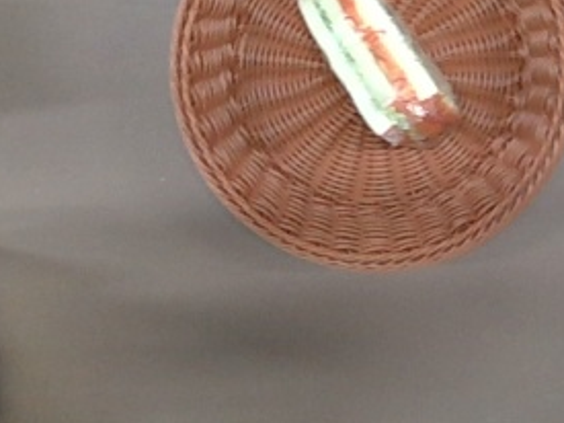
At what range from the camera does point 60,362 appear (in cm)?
70.7

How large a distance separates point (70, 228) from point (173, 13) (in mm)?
197

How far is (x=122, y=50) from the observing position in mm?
636

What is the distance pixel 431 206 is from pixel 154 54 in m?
0.25

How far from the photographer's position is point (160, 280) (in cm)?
67.9

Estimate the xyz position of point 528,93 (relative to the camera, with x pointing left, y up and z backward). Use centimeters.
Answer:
(-18.5, 8.9, -58.1)

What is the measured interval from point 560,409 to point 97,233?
0.42 meters

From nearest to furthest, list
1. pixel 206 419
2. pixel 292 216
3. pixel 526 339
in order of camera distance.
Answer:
pixel 292 216
pixel 526 339
pixel 206 419

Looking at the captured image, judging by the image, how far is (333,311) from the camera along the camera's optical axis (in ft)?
2.19

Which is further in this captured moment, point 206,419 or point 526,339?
point 206,419

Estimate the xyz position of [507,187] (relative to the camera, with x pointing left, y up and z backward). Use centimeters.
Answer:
(-16.9, 1.8, -58.1)

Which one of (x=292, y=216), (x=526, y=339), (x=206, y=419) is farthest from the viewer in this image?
(x=206, y=419)

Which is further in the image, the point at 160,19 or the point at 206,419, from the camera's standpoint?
the point at 206,419

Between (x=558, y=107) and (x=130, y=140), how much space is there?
33.5cm

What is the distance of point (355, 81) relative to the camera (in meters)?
0.51

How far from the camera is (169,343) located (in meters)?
0.69

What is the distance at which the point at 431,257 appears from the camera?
1.931 feet

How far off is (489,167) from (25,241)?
384mm

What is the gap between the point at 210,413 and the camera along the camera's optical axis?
70.3 cm

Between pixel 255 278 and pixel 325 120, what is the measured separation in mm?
147

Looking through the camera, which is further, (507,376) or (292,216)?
(507,376)

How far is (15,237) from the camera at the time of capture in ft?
2.25

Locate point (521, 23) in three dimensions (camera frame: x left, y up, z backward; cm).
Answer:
(-17.8, 13.9, -57.2)
